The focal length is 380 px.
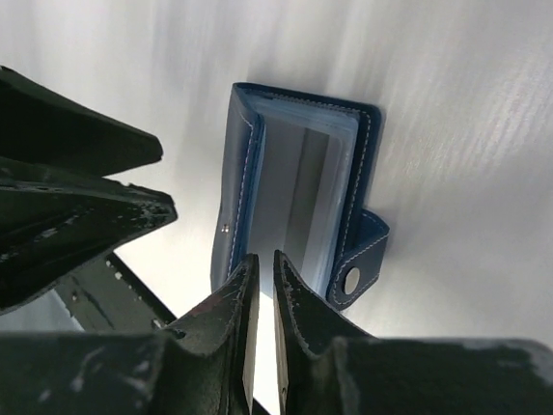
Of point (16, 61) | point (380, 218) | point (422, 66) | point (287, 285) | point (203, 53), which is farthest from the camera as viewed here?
point (16, 61)

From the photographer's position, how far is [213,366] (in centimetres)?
4.3

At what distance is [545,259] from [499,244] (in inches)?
0.54

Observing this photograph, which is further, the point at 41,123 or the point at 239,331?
the point at 41,123

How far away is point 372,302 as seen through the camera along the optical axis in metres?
0.17

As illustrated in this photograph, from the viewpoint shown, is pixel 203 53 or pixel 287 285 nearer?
pixel 287 285

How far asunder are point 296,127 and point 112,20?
18.9 centimetres

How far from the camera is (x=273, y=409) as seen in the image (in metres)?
0.23

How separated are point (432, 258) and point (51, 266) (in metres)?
0.16

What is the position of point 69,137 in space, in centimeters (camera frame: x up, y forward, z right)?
(3.5, 18.8, -10.4)

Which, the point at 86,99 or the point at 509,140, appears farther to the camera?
the point at 86,99

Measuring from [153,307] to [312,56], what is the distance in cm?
23.1

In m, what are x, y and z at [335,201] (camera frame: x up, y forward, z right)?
(0.003, 0.154, 0.024)

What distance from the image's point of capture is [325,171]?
0.15 m

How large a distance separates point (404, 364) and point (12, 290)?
0.17 meters

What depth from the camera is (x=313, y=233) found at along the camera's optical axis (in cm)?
16.3

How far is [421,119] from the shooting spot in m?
0.14

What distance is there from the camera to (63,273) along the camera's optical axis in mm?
160

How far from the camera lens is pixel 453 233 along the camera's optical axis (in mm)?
138

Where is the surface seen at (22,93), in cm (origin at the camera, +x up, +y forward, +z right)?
(5.2, 16.9, -11.5)

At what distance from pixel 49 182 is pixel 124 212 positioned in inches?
1.23

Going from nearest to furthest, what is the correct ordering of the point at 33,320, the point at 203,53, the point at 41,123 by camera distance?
1. the point at 41,123
2. the point at 203,53
3. the point at 33,320

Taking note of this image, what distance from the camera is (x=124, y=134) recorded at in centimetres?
19.8
